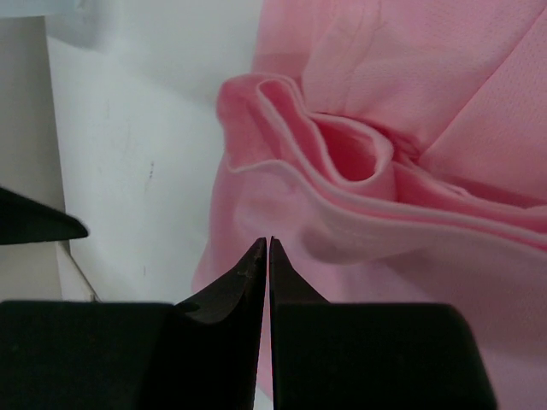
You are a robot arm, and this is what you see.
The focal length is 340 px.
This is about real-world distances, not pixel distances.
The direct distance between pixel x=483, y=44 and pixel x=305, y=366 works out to 0.122 metres.
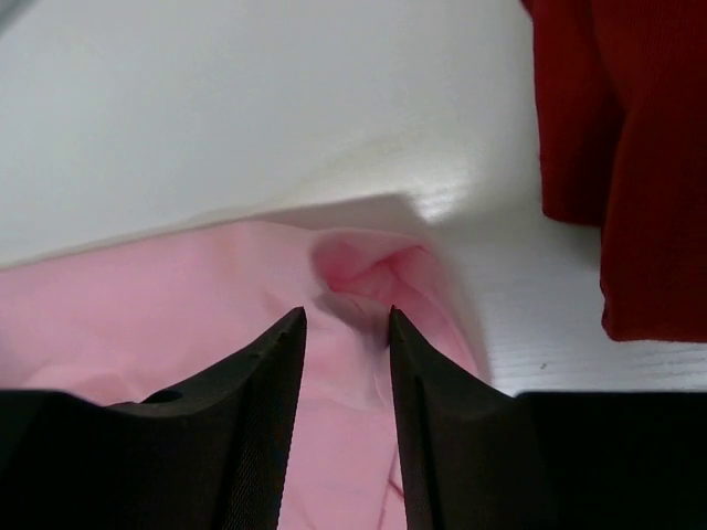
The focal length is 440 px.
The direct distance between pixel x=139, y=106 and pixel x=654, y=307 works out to 0.239 metres.
